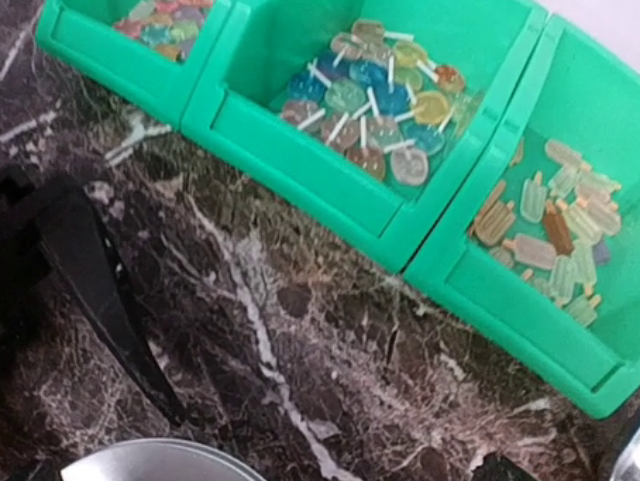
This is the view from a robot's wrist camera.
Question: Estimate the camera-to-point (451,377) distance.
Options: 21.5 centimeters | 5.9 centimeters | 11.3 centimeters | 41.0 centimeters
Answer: 21.5 centimeters

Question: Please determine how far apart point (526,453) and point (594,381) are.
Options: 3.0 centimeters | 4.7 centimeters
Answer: 4.7 centimeters

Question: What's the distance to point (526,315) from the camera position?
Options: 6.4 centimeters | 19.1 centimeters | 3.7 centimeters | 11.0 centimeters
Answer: 19.1 centimeters

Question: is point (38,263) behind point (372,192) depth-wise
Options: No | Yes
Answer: No

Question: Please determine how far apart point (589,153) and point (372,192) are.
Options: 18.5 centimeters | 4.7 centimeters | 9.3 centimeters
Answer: 18.5 centimeters

